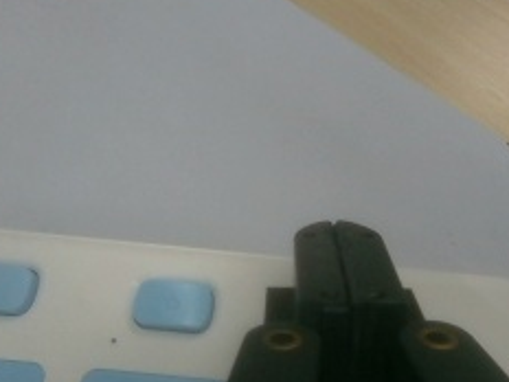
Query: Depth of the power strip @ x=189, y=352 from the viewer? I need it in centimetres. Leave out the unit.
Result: 11
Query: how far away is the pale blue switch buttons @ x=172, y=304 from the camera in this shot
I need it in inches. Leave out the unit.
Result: 4
